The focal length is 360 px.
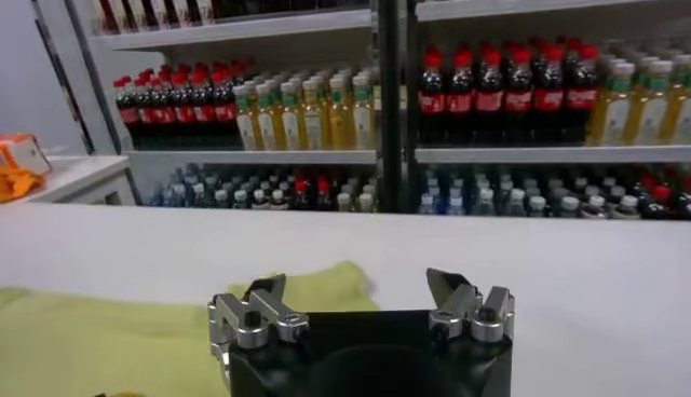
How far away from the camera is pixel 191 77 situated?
3.526 feet

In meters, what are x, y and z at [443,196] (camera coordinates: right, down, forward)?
(0.293, -0.018, 1.118)

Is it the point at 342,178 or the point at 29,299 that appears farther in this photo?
the point at 342,178

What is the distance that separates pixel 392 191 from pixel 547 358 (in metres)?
0.68

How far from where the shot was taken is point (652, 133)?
33.47 inches

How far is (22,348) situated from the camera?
0.34 metres

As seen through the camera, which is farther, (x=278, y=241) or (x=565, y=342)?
(x=278, y=241)

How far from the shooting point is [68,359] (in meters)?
0.33

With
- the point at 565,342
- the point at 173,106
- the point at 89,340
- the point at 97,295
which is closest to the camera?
the point at 565,342

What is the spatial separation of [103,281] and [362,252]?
321 millimetres

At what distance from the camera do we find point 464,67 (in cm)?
90.1

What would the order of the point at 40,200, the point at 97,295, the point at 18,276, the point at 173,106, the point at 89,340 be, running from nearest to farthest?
1. the point at 89,340
2. the point at 97,295
3. the point at 18,276
4. the point at 40,200
5. the point at 173,106

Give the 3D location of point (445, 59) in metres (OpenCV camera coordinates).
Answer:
(0.252, -0.375, 0.937)

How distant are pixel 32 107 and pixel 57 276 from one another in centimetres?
216.4

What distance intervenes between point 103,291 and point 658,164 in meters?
1.33

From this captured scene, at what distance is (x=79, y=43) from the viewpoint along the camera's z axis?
1717 mm

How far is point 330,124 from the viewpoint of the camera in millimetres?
1030

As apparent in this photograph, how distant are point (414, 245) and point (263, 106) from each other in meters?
0.77

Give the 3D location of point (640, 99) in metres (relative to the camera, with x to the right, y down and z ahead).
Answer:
(0.680, -0.240, 0.828)

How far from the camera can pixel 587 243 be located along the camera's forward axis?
419 mm

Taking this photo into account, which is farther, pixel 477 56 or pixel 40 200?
pixel 477 56

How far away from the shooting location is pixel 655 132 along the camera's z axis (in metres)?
0.85

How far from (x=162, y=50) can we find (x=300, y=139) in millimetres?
742
